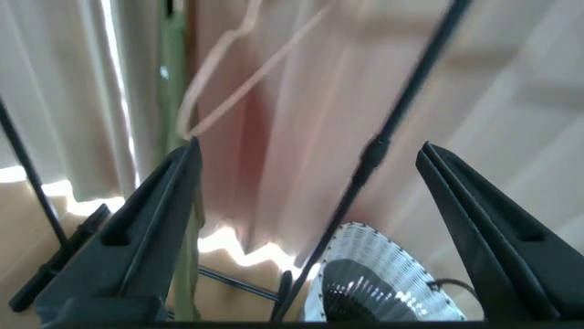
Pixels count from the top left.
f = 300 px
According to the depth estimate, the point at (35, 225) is one hundred one centimetres from the camera.
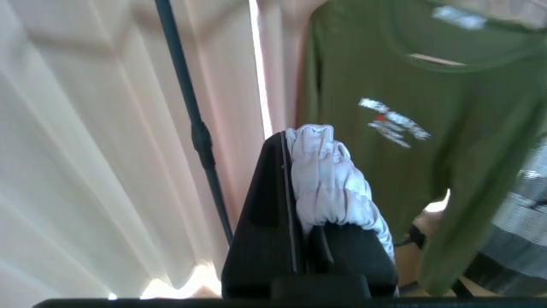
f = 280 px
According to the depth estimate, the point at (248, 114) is sixty-nine centimetres from the camera.
